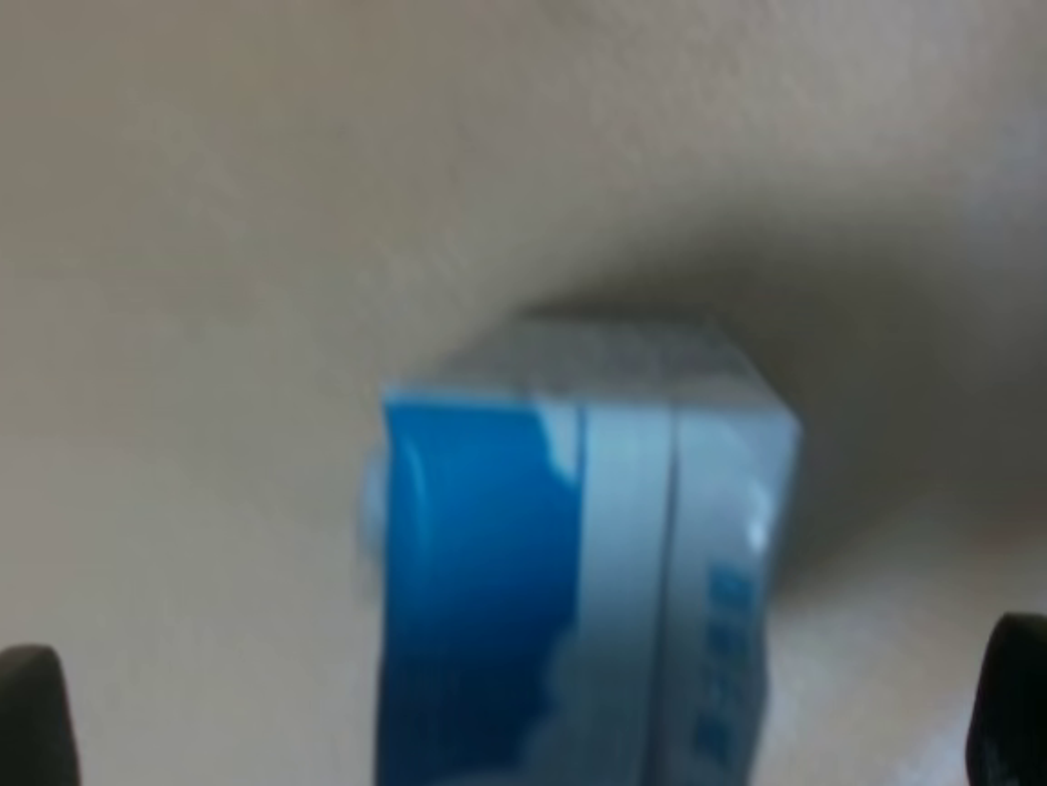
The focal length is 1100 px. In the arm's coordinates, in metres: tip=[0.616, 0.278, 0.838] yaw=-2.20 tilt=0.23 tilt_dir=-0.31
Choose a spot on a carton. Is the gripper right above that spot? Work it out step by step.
Carton: at (575, 619)
Where the gripper would land: (505, 712)
Offset right in the picture ≈ 0.007 m
Offset up in the picture ≈ 0.014 m
Picture right, in the arm's axes = (cos(yaw), sin(yaw)) = (cos(-2.20), sin(-2.20)) = (-0.589, -0.808)
Picture up, in the arm's axes = (-sin(yaw), cos(yaw)) = (0.808, -0.589)
Move = offset right * picture right + offset up * picture up = 0.007 * (-0.589, -0.808) + 0.014 * (0.808, -0.589) = (0.007, -0.014) m
Target = tip + move = (0.616, 0.278) + (0.007, -0.014) = (0.623, 0.264) m
Distance to move = sqrt(0.007^2 + (-0.014)^2) = 0.016 m
Lined up (within 0.02 m)? 0.016 < 0.02, so yes
